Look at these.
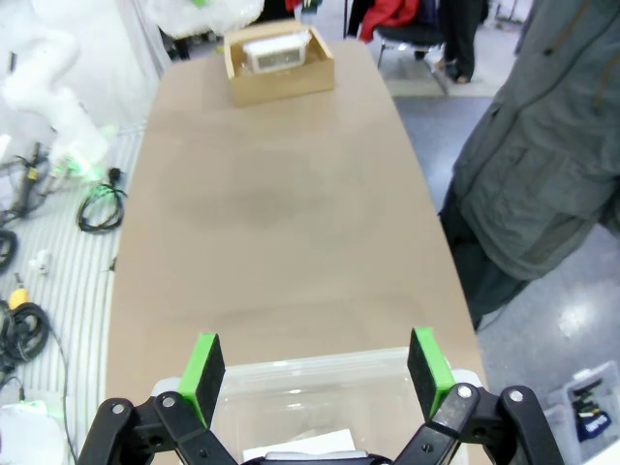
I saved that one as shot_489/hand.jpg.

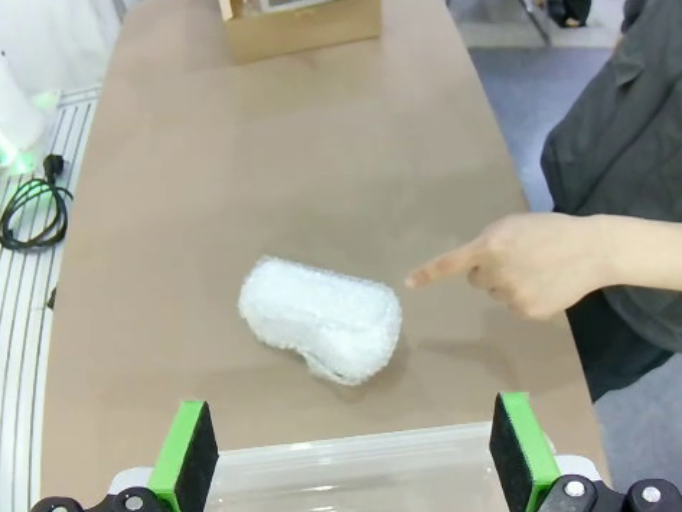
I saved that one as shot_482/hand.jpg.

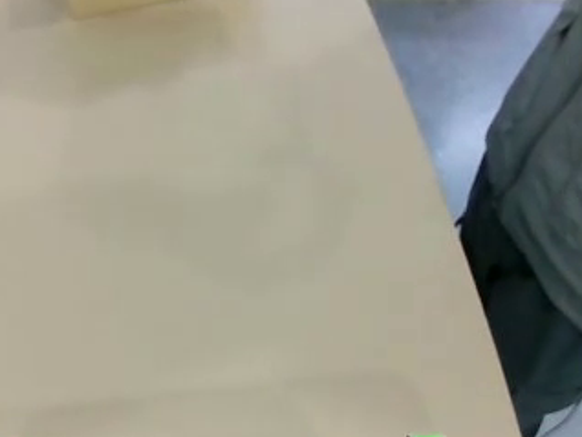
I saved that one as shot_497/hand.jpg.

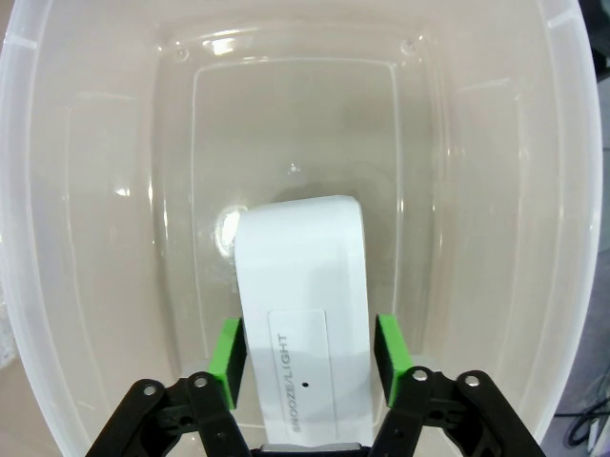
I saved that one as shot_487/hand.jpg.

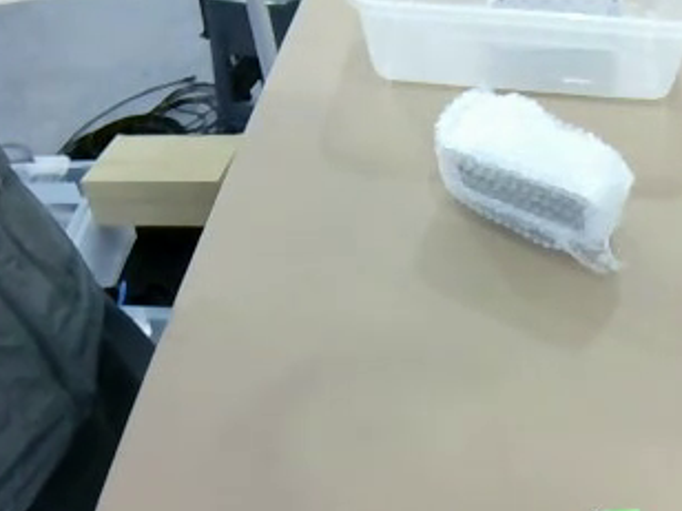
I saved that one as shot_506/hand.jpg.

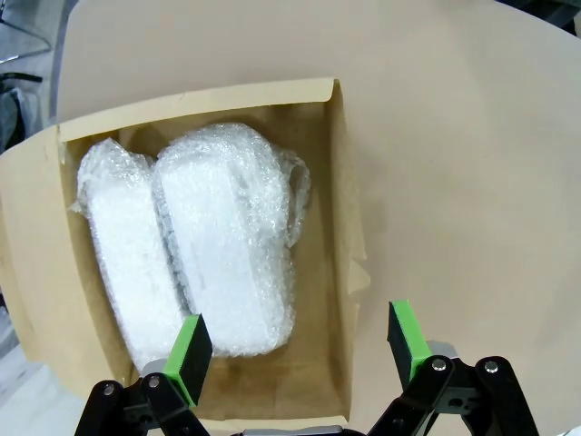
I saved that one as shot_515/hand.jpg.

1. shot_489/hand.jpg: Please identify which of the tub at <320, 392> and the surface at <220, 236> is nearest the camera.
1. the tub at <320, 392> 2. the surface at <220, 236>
1. the tub at <320, 392>
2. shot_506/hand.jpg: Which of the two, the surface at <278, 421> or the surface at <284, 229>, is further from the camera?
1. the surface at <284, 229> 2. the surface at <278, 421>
1. the surface at <284, 229>
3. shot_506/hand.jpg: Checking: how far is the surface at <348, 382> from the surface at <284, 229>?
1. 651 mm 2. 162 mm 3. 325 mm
2. 162 mm
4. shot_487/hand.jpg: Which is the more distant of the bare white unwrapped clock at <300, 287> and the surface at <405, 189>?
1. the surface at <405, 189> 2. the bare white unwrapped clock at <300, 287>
1. the surface at <405, 189>
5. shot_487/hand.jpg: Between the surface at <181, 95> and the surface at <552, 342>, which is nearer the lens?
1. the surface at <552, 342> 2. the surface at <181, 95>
1. the surface at <552, 342>
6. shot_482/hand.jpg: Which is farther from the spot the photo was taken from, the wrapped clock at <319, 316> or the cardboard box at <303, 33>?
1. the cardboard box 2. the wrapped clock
1. the cardboard box
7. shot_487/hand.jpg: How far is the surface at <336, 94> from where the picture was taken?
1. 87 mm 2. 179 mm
2. 179 mm
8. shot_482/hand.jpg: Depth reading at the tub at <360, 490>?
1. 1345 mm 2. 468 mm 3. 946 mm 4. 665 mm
2. 468 mm
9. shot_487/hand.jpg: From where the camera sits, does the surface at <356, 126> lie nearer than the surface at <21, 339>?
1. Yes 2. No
2. No
